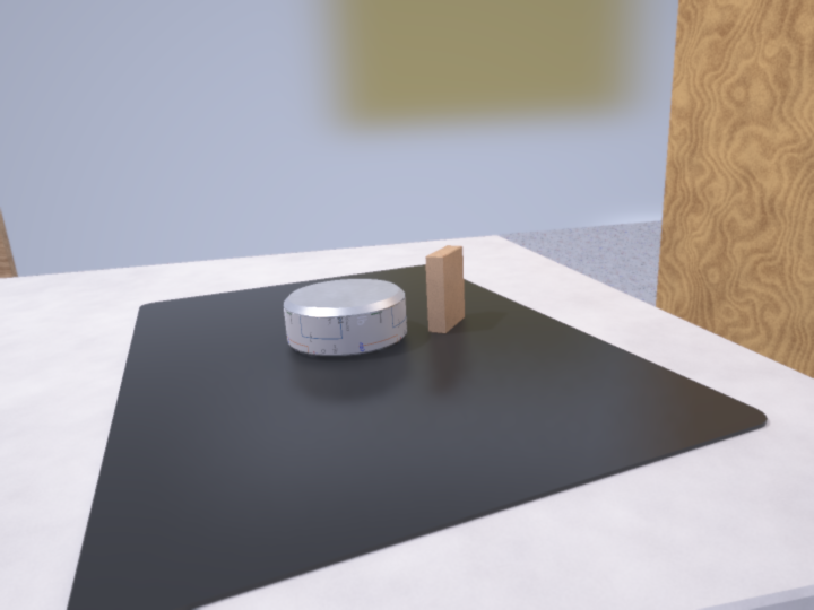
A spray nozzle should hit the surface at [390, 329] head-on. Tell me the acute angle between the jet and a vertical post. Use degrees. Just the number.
90
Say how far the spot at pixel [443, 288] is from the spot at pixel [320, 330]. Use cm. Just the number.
9.2
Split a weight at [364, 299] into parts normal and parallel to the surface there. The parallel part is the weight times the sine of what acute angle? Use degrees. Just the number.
1
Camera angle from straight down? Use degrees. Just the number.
73
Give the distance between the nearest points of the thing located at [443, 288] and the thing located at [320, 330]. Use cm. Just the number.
1.6
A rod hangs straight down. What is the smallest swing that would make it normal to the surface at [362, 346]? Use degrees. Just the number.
89
